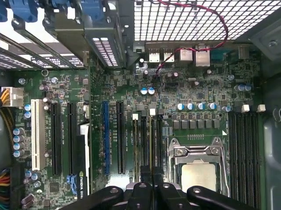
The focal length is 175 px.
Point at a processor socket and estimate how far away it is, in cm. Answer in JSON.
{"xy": [198, 169], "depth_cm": 21.6}
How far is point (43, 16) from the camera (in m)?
0.114
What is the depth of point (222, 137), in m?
0.225
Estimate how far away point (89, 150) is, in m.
0.154
